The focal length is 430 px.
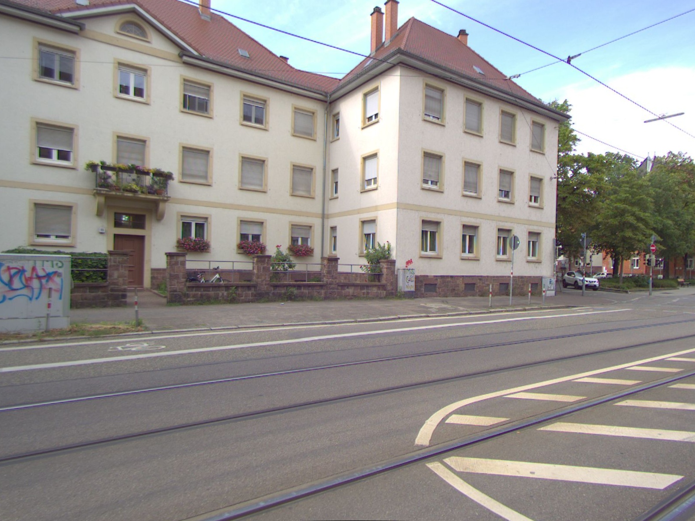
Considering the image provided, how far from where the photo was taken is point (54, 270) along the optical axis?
8.93 m

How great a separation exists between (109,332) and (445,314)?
9.28 metres

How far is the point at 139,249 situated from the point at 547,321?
16429mm

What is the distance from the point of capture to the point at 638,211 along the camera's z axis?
126 ft

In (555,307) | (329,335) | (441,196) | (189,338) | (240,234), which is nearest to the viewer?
(189,338)

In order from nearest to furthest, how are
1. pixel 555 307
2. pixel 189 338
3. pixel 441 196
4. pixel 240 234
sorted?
pixel 189 338, pixel 555 307, pixel 441 196, pixel 240 234

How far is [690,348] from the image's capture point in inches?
328

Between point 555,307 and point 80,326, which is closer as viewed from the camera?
point 80,326

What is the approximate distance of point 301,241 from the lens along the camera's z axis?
75.3 feet

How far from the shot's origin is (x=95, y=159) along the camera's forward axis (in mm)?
17739

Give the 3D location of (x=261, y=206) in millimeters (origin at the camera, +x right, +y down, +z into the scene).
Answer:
(-4308, -2583, 21629)

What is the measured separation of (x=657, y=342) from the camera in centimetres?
901

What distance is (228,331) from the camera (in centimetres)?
914

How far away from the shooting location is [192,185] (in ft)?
65.0

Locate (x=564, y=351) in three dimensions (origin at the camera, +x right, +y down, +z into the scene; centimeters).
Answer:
(404, 163, 784)

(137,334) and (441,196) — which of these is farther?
(441,196)

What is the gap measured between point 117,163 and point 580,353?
1724 centimetres

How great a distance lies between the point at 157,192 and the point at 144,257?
2.79 m

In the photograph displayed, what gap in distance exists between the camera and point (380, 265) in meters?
18.6

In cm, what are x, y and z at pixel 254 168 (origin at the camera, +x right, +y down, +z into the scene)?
(-466, -442, 2158)

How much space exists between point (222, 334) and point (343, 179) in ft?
47.5

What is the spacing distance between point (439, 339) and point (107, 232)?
1524 centimetres
